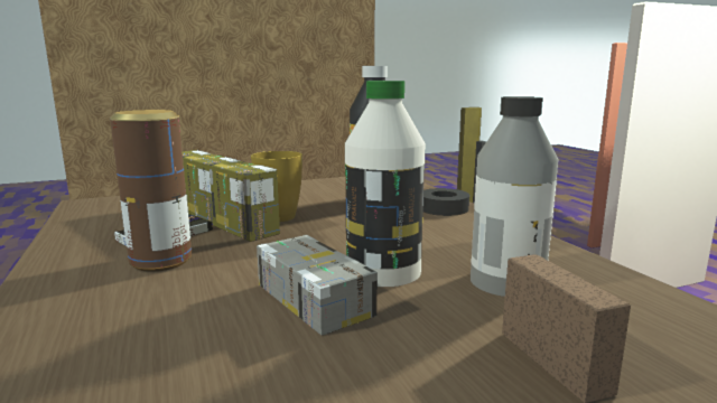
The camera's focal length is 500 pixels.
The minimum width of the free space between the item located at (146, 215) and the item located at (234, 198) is 5.9 cm.
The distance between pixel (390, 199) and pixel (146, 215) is 20.3 cm.
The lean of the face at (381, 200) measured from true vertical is 0°.
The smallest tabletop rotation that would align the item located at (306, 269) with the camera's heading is 35°.
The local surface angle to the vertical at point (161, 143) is 0°.
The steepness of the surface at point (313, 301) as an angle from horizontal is 90°.
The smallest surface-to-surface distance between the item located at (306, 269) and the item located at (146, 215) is 8.5 cm.
